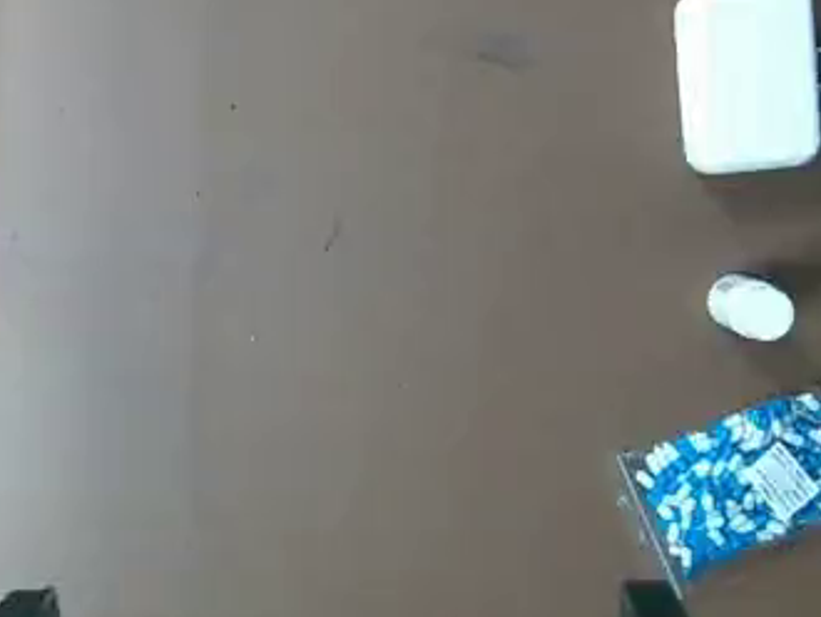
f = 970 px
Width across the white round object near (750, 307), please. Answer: Close to 0.03 m.
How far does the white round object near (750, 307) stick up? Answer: It's 0.06 m tall.
